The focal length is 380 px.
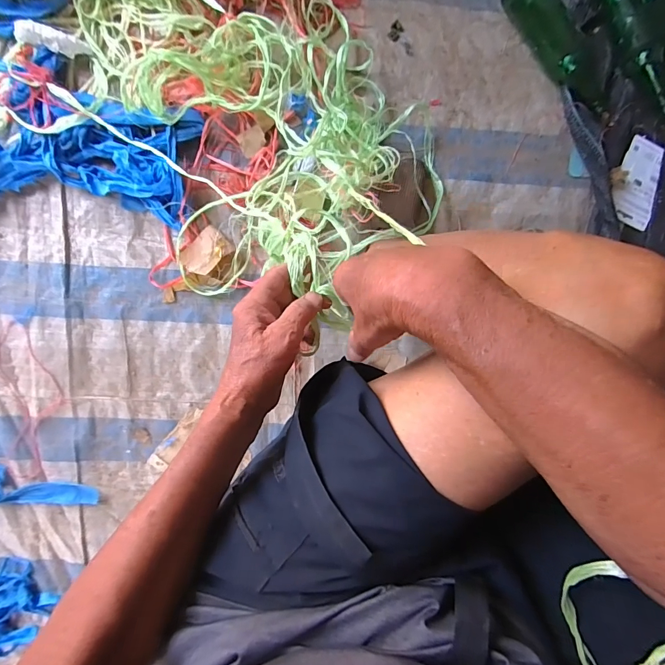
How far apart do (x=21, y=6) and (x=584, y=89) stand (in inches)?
40.60

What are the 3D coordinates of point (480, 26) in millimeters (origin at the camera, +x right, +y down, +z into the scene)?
(284, -585, 723)

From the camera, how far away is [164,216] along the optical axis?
68.3cm

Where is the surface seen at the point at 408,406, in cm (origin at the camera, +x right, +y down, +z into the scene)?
(5.6, 5.5, 27.5)

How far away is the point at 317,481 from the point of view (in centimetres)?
28.8

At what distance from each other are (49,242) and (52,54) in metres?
0.321

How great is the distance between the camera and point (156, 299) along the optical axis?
28.44 inches

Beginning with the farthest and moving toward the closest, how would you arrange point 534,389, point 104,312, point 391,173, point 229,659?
1. point 104,312
2. point 391,173
3. point 229,659
4. point 534,389

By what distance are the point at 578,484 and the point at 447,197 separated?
0.641 m

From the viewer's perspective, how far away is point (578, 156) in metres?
0.747

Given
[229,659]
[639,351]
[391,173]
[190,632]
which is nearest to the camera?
[639,351]

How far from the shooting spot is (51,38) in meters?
0.652

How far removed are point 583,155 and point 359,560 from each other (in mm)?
831

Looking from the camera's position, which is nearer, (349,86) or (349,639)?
(349,639)

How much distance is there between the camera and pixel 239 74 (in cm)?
68.2

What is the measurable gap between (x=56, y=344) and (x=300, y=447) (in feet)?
2.089

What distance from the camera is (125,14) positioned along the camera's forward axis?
2.213 ft

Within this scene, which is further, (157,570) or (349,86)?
(349,86)

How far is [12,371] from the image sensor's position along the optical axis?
0.734m

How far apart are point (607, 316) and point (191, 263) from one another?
0.643m

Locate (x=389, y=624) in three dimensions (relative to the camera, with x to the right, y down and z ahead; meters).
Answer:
(0.041, 0.209, 0.265)

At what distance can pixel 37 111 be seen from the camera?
668 millimetres
